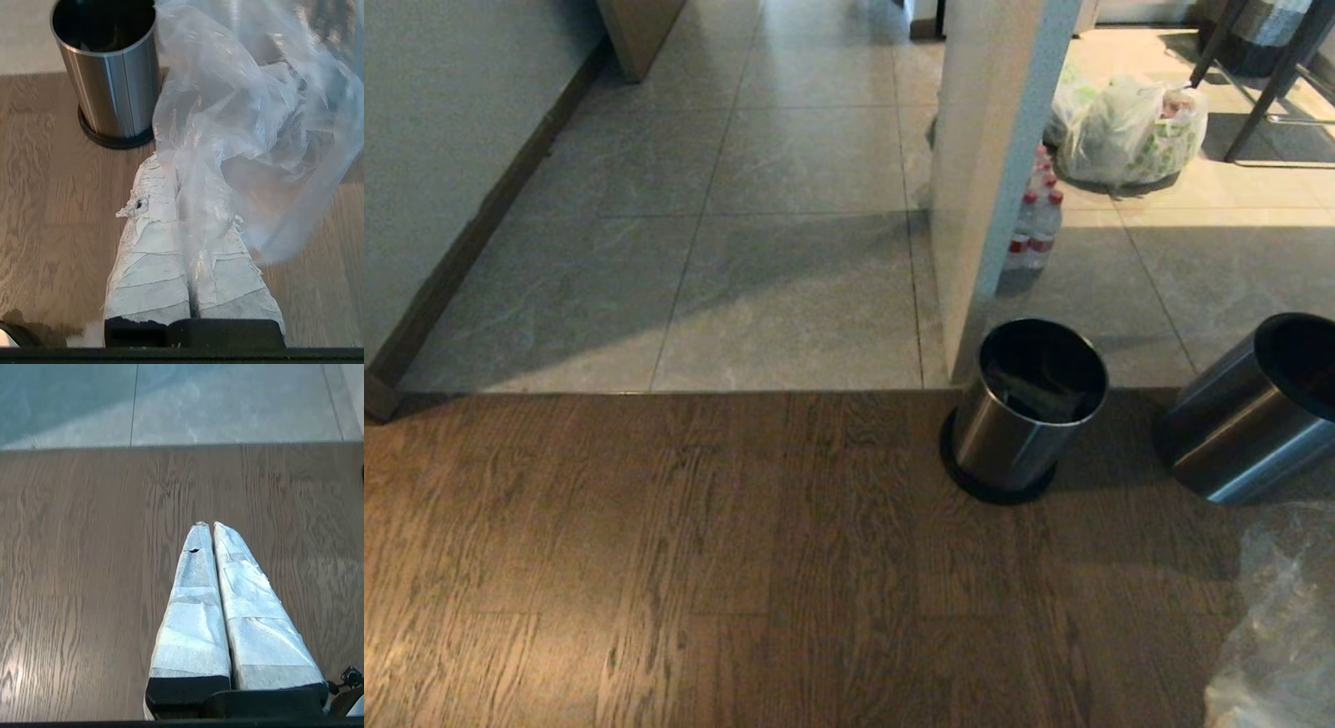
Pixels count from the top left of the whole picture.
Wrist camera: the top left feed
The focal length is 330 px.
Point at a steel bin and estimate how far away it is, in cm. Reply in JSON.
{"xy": [109, 66], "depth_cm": 56.5}
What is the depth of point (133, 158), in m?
0.792
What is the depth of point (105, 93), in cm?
63.4
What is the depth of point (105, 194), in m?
0.759
